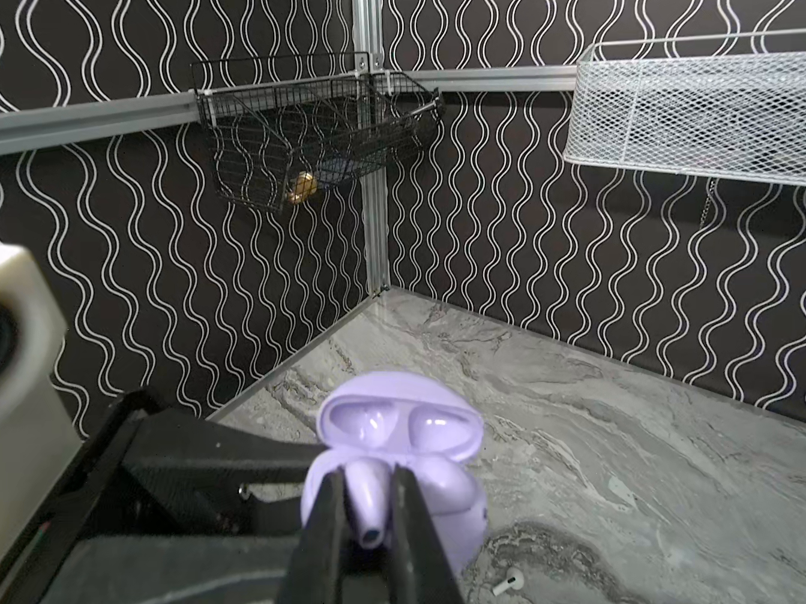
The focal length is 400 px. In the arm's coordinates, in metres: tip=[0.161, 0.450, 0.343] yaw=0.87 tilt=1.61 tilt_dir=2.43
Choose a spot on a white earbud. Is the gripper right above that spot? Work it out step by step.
White earbud: pixel (509, 584)
Where the gripper would land: (362, 494)
Error right in the picture ≈ 0.115 m
Error up in the picture ≈ 0.156 m (measured parallel to the ground, though from here the point appears below the landing spot)
Picture right, in the arm's axes = (cos(yaw), sin(yaw)) = (cos(0.87), sin(0.87)) = (0.645, 0.764)
Picture up, in the arm's axes = (-sin(yaw), cos(yaw)) = (-0.764, 0.645)
Move = error right × picture right + error up × picture up = 0.115 × (0.645, 0.764) + 0.156 × (-0.764, 0.645) = (-0.045, 0.188) m
Target = tip + move = (0.161, 0.450) + (-0.045, 0.188) = (0.116, 0.638) m
Length of the move = √((-0.045)² + 0.188²) = 0.193 m
Lined up (within 0.02 m)? 0.193 ≥ 0.02, so no
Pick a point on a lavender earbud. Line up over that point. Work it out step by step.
Lavender earbud: pixel (369, 504)
Where the gripper would land: (362, 494)
Error right in the picture ≈ 0.002 m
Error up in the picture ≈ -0.007 m
Picture right, in the arm's axes = (cos(yaw), sin(yaw)) = (cos(0.87), sin(0.87)) = (0.645, 0.764)
Picture up, in the arm's axes = (-sin(yaw), cos(yaw)) = (-0.764, 0.645)
Move = error right × picture right + error up × picture up = 0.002 × (0.645, 0.764) + (-0.007) × (-0.764, 0.645) = (0.007, -0.003) m
Target = tip + move = (0.161, 0.450) + (0.007, -0.003) = (0.168, 0.447) m
Length of the move = √(0.007² + (-0.003)²) = 0.008 m
Lined up before the move (within 0.02 m)? 0.008 < 0.02, so yes
